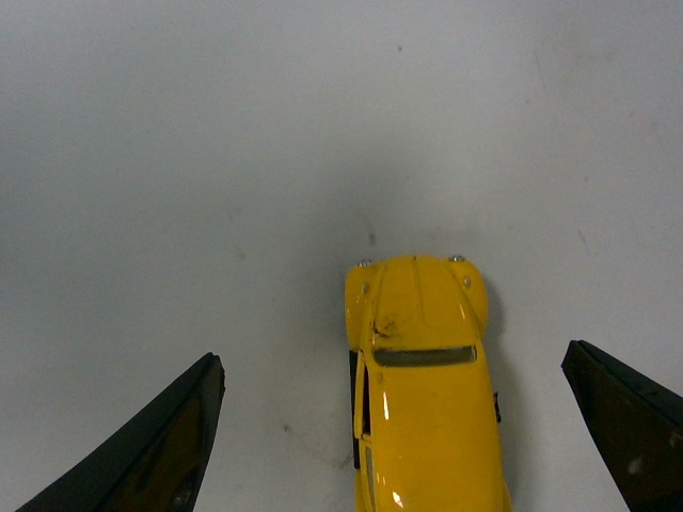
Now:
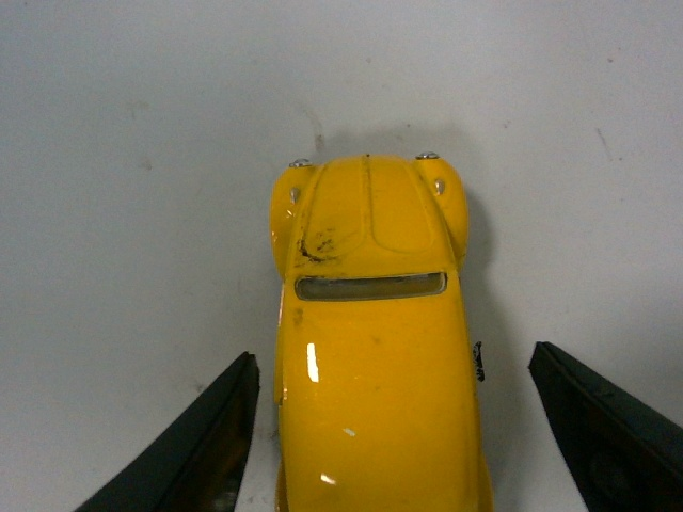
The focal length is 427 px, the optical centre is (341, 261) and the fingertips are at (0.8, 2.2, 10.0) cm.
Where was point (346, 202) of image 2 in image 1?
[403, 294]
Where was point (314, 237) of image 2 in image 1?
[382, 319]
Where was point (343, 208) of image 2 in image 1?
[401, 299]
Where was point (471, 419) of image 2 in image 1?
[496, 448]
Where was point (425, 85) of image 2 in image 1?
[448, 199]
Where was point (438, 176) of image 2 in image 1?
[465, 274]
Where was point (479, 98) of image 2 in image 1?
[489, 208]
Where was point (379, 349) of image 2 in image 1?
[436, 401]
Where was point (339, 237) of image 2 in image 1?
[400, 320]
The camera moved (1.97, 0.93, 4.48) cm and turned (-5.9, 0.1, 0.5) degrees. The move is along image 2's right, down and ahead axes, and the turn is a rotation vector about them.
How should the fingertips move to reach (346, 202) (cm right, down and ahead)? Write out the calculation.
Match in image 1: (403, 294)
Lens distortion: small
Corrected for the turn = (403, 294) rotated by (5.9, -0.1, -0.5) degrees = (402, 249)
Disparity in x = 402 − 346 = 56 px
Pixels from centre = 402 − 341 = 61 px
Depth = (focal length × move right − pixels from centre × move ahead) / disparity = (427 × 1.97 − 61 × 4.48) / 56 = (841.19 − 273.28) / 56 = 567.91 / 56 = 10.1 cm
Right of the camera = (x − centre x) × depth / focal length = (346 − 341) × 10.1 / 427 = 0.1 cm
Down from the camera = (y − centre y) × depth / focal length = (202 − 261) × 10.1 / 427 = -1.4 cm
Offset = (right, down, depth) − fingertips = (0.1, -1.4, 10.1) − (0.8, 2.2, 10.0) = (-0.7, -3.6, 0.1) cm
Between the fingers? no
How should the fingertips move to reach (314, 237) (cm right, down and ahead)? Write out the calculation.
Match in image 1: (382, 319)
Lens distortion: small
Corrected for the turn = (382, 319) rotated by (5.9, -0.1, -0.5) degrees = (381, 274)
Disparity in x = 381 − 314 = 67 px
Pixels from centre = 381 − 341 = 40 px
Depth = (focal length × move right − pixels from centre × move ahead) / disparity = (427 × 1.97 − 40 × 4.48) / 67 = (841.19 − 179.2) / 67 = 661.99 / 67 = 9.9 cm
Right of the camera = (x − centre x) × depth / focal length = (314 − 341) × 9.9 / 427 = -0.6 cm
Down from the camera = (y − centre y) × depth / focal length = (237 − 261) × 9.9 / 427 = -0.6 cm
Offset = (right, down, depth) − fingertips = (-0.6, -0.6, 9.9) − (0.8, 2.2, 10.0) = (-1.4, -2.8, -0.1) cm
Between the fingers? no
